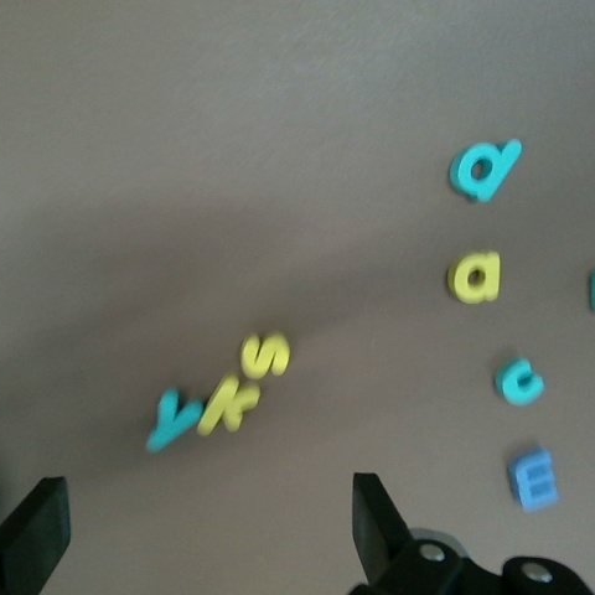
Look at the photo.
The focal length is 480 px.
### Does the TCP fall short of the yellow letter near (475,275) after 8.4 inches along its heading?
no

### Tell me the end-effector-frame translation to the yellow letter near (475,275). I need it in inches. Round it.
right 5; up 3; forward 4

